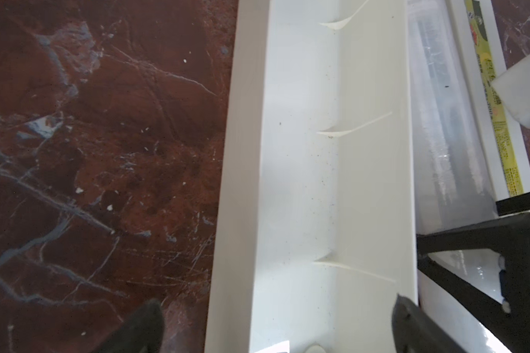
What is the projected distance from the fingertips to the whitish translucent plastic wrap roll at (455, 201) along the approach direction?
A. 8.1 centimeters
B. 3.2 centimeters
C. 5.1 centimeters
A.
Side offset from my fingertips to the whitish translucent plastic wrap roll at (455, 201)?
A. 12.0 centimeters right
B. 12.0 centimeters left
A.
